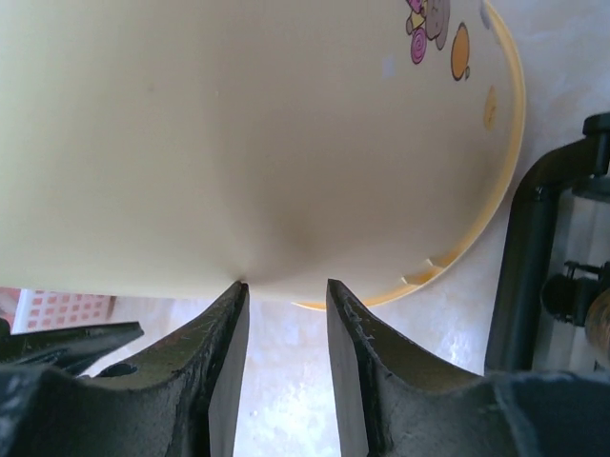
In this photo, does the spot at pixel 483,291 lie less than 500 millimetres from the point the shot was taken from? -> yes
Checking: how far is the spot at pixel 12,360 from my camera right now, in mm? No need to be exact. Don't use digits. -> one hundred eighty millimetres
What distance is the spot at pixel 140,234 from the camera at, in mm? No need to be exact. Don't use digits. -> one hundred eighteen millimetres
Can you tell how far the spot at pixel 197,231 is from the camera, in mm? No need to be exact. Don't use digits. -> one hundred twenty-three millimetres
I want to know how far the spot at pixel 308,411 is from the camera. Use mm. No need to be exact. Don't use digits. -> two hundred ninety millimetres
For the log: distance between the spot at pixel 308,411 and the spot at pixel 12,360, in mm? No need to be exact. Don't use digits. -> one hundred eighty-seven millimetres
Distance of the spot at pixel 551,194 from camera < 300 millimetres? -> yes
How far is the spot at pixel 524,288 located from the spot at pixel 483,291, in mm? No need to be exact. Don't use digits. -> thirty-two millimetres
